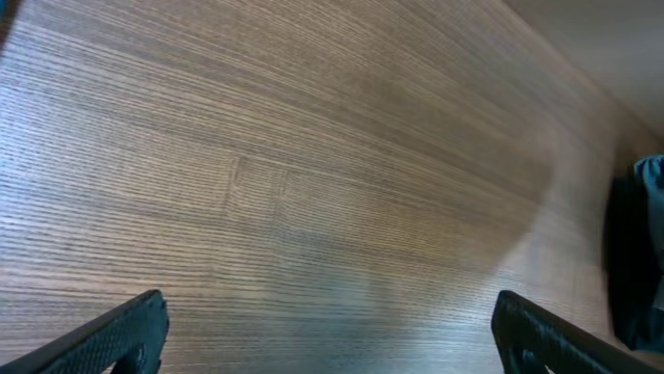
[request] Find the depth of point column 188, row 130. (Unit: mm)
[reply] 214 mm.
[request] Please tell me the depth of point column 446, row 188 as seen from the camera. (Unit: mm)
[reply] 334 mm.
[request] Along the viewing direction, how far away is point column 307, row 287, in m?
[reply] 0.248 m.
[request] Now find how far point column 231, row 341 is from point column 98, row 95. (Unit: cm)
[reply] 16.9 cm.
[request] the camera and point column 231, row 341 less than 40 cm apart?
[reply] Yes.
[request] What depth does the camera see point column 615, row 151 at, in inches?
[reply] 21.9 in.
